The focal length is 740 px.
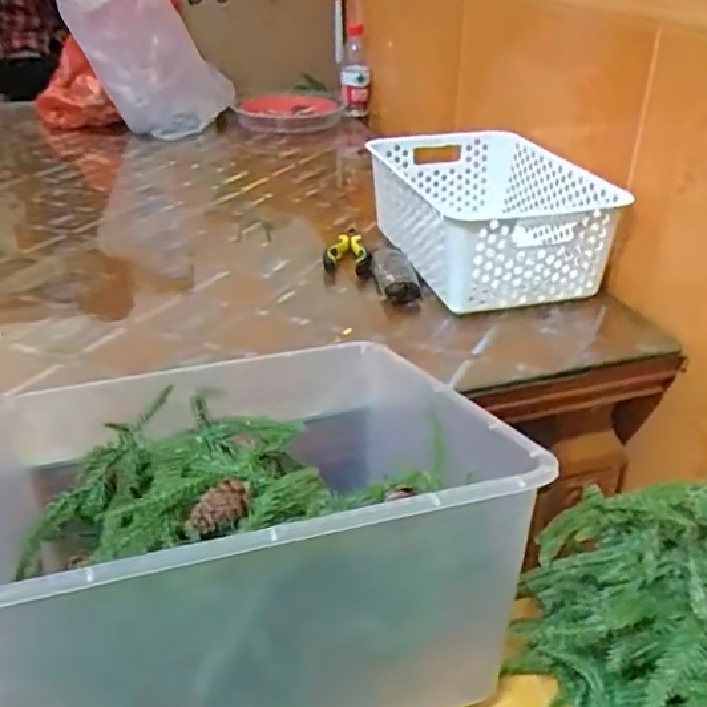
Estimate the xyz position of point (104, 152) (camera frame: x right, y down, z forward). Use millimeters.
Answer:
(-510, -412, 1519)

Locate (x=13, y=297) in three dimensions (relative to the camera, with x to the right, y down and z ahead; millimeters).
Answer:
(-397, -66, 868)

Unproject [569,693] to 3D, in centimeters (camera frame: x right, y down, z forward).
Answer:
(12.6, 19.9, 43.4)

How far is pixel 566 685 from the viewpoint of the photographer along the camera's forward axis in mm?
437

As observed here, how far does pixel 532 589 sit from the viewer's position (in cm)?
42.5

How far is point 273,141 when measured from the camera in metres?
1.581

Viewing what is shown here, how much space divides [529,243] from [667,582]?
440mm

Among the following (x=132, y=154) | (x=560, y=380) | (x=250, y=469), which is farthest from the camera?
(x=132, y=154)

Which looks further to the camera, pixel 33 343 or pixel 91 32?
pixel 91 32

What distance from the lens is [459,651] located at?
15.59 inches

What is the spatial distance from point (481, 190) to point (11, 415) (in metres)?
0.691

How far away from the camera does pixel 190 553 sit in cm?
31.0

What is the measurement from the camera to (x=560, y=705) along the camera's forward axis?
0.430m

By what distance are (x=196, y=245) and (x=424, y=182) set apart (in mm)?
332

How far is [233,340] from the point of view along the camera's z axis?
2.505 ft

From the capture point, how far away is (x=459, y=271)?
0.769 metres

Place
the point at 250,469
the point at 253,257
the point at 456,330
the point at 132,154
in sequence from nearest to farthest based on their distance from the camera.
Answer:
the point at 250,469
the point at 456,330
the point at 253,257
the point at 132,154

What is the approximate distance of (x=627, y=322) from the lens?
76.4cm

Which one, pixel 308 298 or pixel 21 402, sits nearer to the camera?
pixel 21 402

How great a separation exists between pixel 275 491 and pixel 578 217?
0.490 m

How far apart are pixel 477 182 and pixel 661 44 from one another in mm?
360

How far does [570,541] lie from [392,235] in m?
0.643

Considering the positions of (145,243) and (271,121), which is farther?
(271,121)
